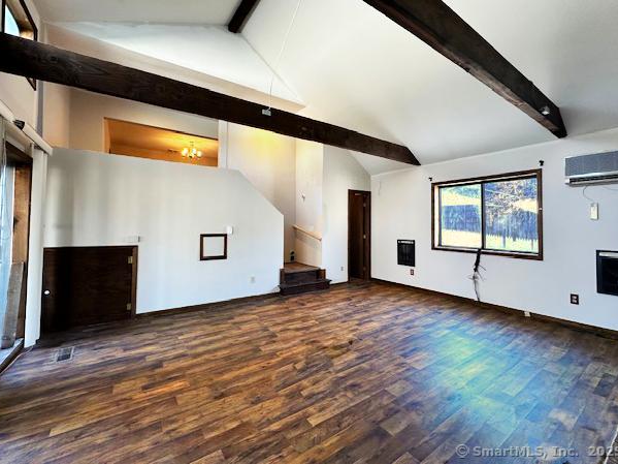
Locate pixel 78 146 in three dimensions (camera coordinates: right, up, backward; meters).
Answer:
(-4.33, 1.61, -4.96)

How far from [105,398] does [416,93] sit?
17.1 ft

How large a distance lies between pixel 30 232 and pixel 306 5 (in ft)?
15.0

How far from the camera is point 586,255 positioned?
12.4ft

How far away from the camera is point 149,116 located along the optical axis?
17.9 ft

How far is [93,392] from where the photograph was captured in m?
2.29

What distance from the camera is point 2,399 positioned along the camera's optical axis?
2.17m

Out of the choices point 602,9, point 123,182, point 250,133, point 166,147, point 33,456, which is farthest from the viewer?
point 166,147

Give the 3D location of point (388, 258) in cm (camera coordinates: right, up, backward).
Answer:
(194, -66, -655)

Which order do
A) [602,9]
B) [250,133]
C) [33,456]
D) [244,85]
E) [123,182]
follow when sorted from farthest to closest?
[250,133], [244,85], [123,182], [602,9], [33,456]

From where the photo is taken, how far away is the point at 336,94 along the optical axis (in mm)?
4928

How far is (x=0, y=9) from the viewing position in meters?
2.42

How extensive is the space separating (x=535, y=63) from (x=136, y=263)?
5828mm

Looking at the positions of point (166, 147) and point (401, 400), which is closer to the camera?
point (401, 400)

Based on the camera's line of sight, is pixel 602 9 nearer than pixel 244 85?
Yes

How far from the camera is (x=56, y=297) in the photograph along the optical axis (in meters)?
3.59

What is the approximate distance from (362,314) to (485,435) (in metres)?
2.53

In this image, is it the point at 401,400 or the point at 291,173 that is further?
the point at 291,173

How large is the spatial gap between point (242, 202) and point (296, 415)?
3.78m

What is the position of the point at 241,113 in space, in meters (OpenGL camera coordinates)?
(-0.87, 1.53, -3.43)

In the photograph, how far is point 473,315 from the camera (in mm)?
4415

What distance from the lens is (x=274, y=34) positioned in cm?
462

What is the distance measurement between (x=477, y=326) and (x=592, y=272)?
168cm
